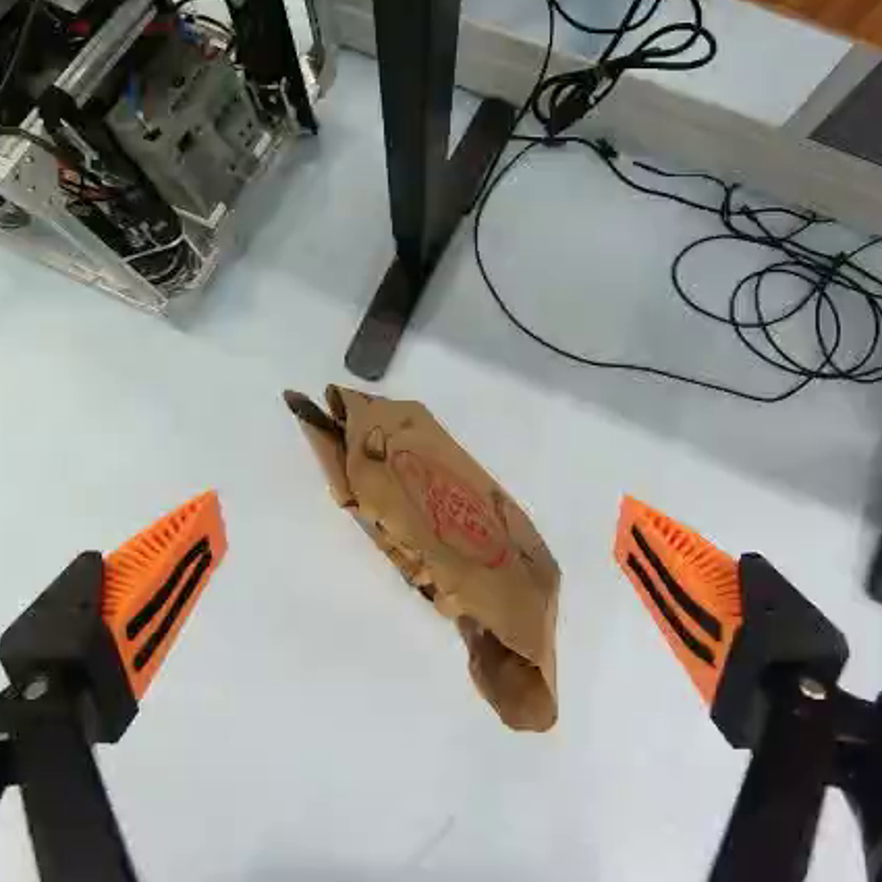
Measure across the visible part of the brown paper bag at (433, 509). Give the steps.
Real size ≈ 34.4 cm
Edge pixels: (341, 386), (557, 676)
Size in pixels = √((557 − 341)² + (676 − 386)²) = 362 px
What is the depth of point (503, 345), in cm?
83.8
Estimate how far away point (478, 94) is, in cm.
93.7
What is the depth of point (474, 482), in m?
0.70
